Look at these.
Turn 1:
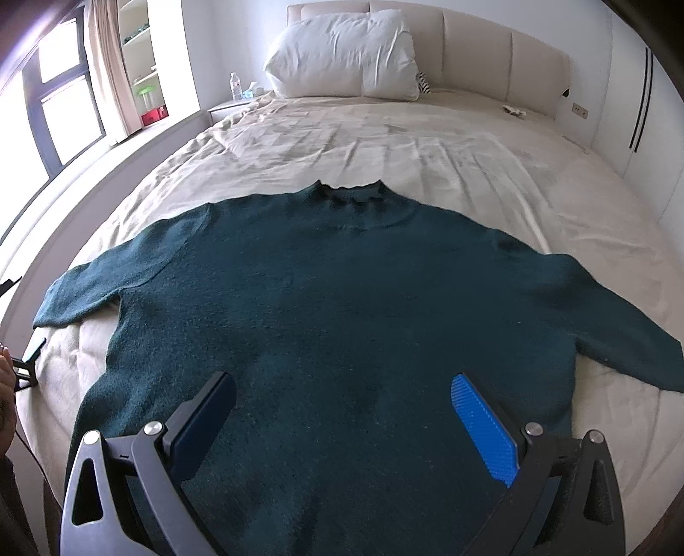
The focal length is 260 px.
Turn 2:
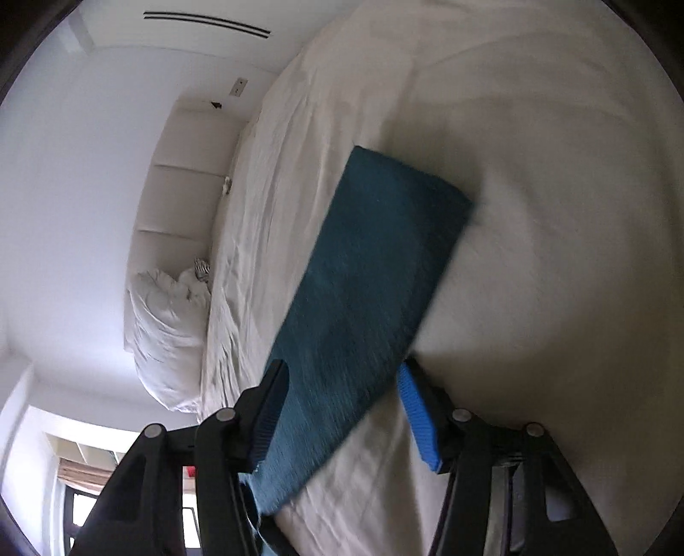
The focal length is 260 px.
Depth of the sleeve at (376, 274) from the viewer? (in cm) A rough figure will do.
14
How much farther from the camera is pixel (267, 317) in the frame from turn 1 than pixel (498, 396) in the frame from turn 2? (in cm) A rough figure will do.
14
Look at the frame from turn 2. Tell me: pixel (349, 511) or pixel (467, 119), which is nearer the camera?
pixel (467, 119)
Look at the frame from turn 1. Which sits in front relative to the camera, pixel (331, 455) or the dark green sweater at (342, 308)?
pixel (331, 455)
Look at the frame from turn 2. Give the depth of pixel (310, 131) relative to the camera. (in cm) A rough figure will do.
25
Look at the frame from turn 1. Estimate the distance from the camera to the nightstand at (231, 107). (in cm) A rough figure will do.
125
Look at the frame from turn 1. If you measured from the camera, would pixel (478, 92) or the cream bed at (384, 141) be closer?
cream bed at (384, 141)
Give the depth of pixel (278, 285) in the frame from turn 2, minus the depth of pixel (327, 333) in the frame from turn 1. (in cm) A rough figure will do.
5
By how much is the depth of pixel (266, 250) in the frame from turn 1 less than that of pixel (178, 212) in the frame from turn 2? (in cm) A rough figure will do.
114
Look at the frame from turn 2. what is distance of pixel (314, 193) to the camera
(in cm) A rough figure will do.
22
